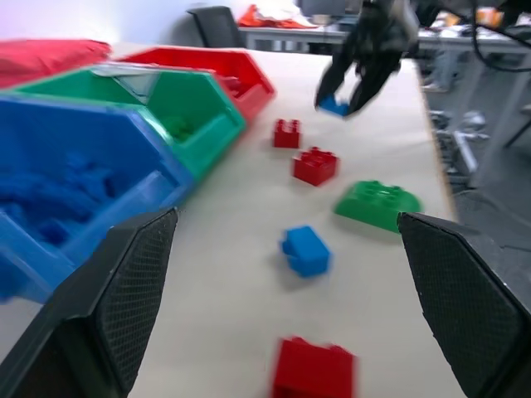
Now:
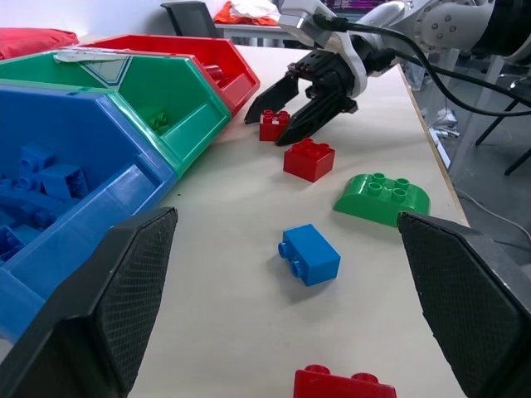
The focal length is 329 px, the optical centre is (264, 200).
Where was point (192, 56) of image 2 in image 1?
[212, 71]
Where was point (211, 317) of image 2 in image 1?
[218, 300]
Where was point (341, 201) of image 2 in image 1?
[339, 205]
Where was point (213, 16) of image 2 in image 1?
[237, 20]
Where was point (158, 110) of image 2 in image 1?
[181, 120]
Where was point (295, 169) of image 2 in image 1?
[301, 174]
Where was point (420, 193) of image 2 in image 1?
[410, 199]
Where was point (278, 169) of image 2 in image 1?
[286, 174]
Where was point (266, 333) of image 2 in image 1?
[263, 315]
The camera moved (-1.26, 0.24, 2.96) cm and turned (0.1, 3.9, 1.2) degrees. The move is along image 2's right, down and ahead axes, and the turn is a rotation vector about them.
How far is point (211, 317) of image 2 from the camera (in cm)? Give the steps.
Match in image 1: (218, 300)
Lens distortion: small
Corrected for the turn = (218, 300) rotated by (-0.1, -3.9, -1.2) degrees = (197, 303)
Parallax in x = 197 - 211 = -14 px
Pixels from centre = 197 - 264 = -67 px
Depth = (focal length · move right - pixels from centre · move ahead) / parallax = (329 · (-1.26) - (-67) · 2.96) / (-14) = (-414.54 - (-198.32)) / (-14) = -216.22 / (-14) = 15.4 cm
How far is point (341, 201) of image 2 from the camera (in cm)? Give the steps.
Match in image 1: (339, 205)
Lens distortion: small
Corrected for the turn = (339, 205) rotated by (-0.1, -3.9, -1.2) degrees = (316, 204)
Parallax in x = 316 - 341 = -25 px
Pixels from centre = 316 - 264 = 52 px
Depth = (focal length · move right - pixels from centre · move ahead) / parallax = (329 · (-1.26) - 52 · 2.96) / (-25) = (-414.54 - 153.92) / (-25) = -568.46 / (-25) = 22.7 cm
